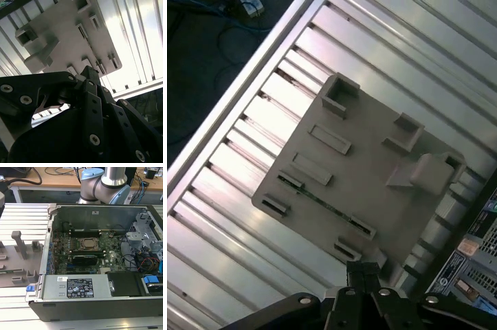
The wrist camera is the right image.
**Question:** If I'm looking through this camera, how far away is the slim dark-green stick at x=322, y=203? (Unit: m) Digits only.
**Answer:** 0.356

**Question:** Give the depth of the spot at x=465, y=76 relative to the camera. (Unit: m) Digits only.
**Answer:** 0.372

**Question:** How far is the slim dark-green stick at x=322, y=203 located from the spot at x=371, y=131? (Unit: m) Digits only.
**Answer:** 0.116

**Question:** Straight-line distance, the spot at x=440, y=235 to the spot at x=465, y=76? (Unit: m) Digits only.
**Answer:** 0.223

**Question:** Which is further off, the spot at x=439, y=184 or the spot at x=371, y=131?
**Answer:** spot at x=371, y=131

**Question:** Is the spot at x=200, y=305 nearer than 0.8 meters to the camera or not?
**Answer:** yes

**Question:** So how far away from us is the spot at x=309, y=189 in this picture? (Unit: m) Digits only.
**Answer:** 0.360

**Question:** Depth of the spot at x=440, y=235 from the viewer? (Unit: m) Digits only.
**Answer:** 0.362

